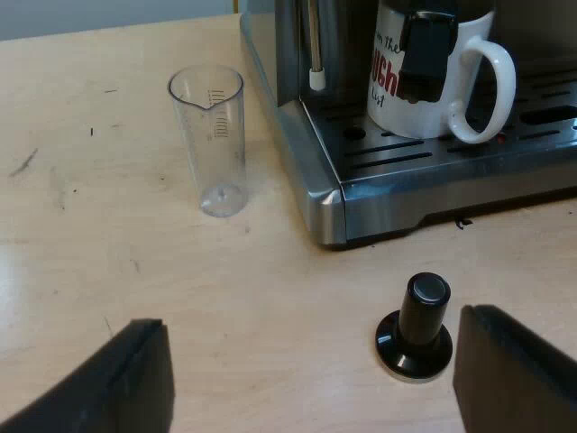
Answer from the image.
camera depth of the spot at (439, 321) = 32.2cm
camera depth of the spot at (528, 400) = 8.7cm
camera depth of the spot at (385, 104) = 41.9cm
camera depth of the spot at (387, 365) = 35.0cm
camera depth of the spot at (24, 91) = 56.5cm
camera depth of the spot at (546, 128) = 43.7cm
